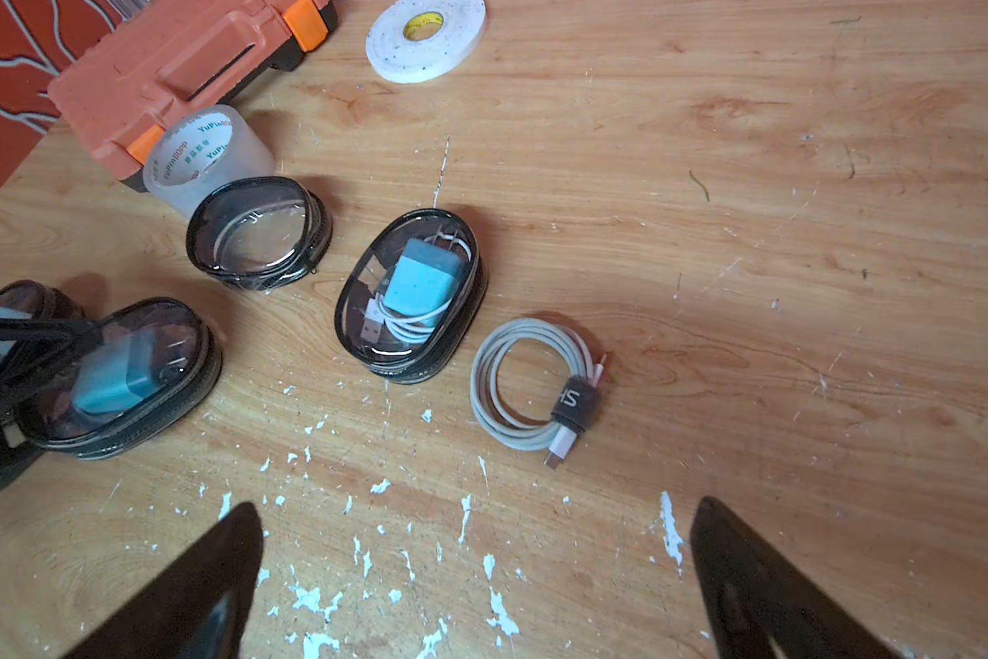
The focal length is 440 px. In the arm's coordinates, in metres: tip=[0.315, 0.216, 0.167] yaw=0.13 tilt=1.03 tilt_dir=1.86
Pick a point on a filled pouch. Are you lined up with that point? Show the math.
Filled pouch: pixel (136, 367)
Going straight down, the gripper lands at: (554, 545)
Offset right in the picture ~ -0.262 m
Offset up in the picture ~ 0.092 m
Picture right, in the arm's axes = (cos(yaw), sin(yaw)) = (cos(0.13), sin(0.13)) = (0.992, 0.130)
Picture up, in the arm's axes = (-sin(yaw), cos(yaw)) = (-0.130, 0.992)
Move = offset right * picture right + offset up * picture up = -0.262 * (0.992, 0.130) + 0.092 * (-0.130, 0.992) = (-0.272, 0.057) m
New position = tip + move = (0.315, 0.216) + (-0.272, 0.057) = (0.043, 0.273) m
Length of the move = sqrt((-0.272)**2 + 0.057**2) = 0.278 m
Lined up (within 0.02 m)? 0.278 >= 0.02, so no
